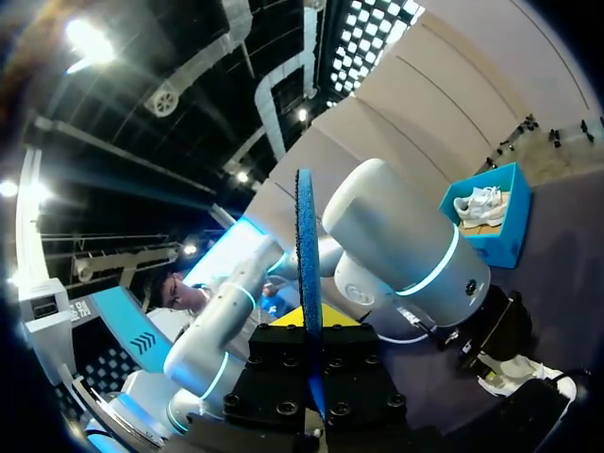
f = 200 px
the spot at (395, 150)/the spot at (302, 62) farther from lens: spot at (302, 62)
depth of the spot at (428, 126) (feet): 5.9
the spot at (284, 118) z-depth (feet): 18.5
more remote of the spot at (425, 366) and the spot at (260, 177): spot at (260, 177)
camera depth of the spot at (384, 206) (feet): 0.5
